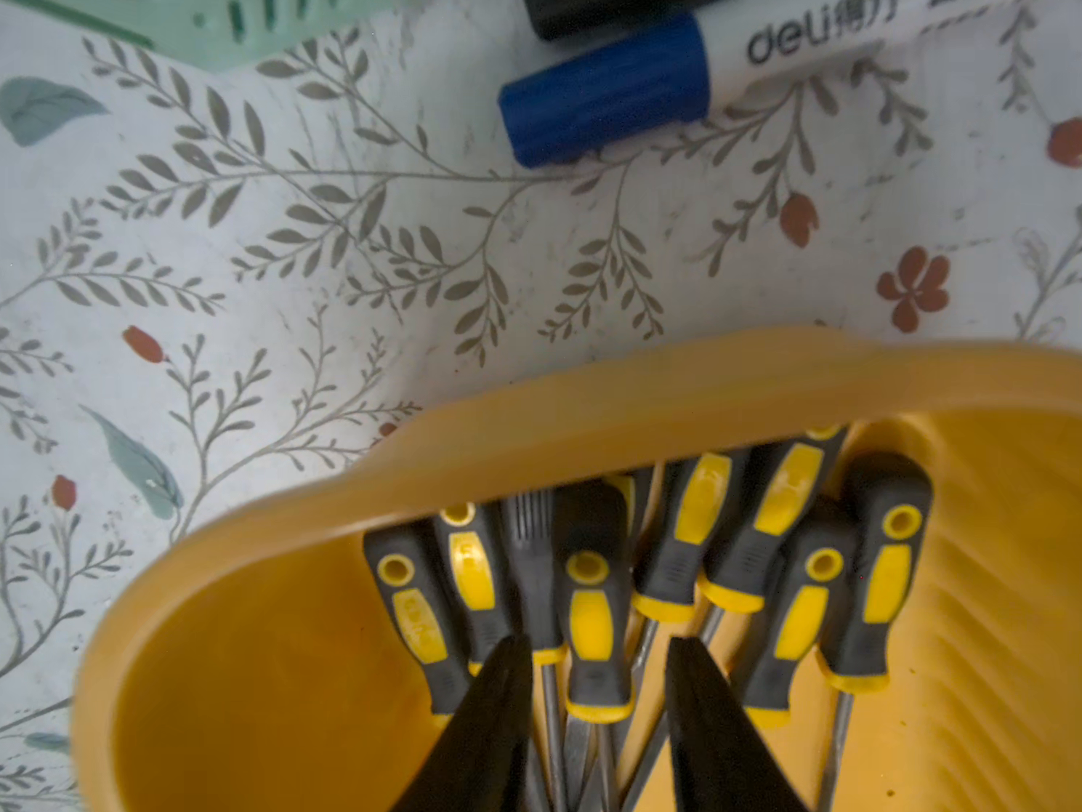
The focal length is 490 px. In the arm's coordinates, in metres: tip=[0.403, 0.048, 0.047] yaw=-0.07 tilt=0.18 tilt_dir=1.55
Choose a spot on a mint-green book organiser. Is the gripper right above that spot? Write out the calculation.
Mint-green book organiser: at (216, 12)
Going straight down, the gripper lands at: (608, 608)
Offset right in the picture: about -0.068 m
Offset up in the picture: about 0.109 m
Picture right, in the arm's axes = (cos(yaw), sin(yaw)) = (cos(-0.07), sin(-0.07)) = (0.998, -0.070)
Picture up, in the arm's axes = (-sin(yaw), cos(yaw)) = (0.070, 0.998)
Move = offset right * picture right + offset up * picture up = -0.068 * (0.998, -0.070) + 0.109 * (0.070, 0.998) = (-0.060, 0.114) m
Goal = tip + move = (0.403, 0.048) + (-0.060, 0.114) = (0.343, 0.162) m
Length of the move = sqrt((-0.060)^2 + 0.114^2) = 0.129 m
Lined up (within 0.02 m)? 0.129 >= 0.02, so no
